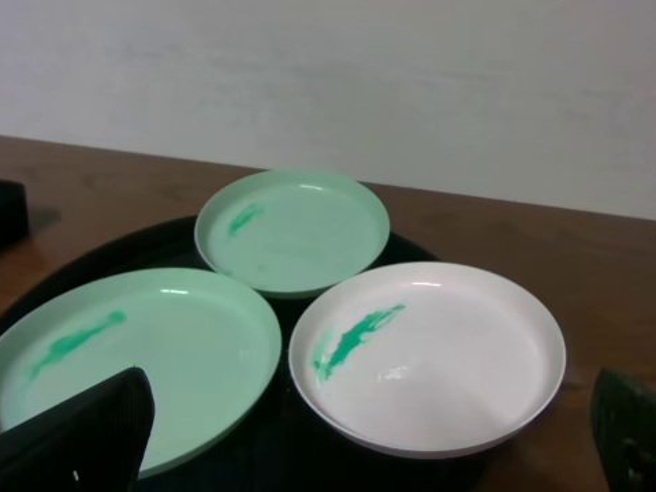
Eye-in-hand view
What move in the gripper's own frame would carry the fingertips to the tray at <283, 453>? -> Left 4.9cm, down 15.4cm, forward 11.8cm.
